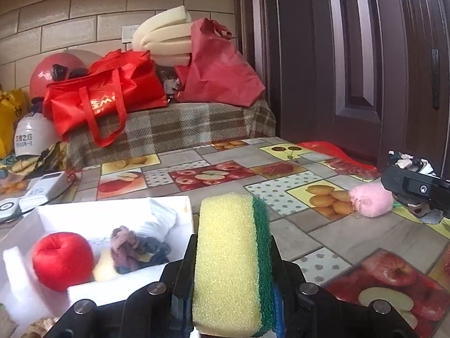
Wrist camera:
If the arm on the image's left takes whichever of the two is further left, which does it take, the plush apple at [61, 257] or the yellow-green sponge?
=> The plush apple.
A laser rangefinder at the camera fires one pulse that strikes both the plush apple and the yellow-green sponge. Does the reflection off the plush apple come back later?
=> Yes.
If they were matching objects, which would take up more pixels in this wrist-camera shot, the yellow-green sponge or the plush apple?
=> The yellow-green sponge.
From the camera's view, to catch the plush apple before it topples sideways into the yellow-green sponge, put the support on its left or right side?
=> Right.
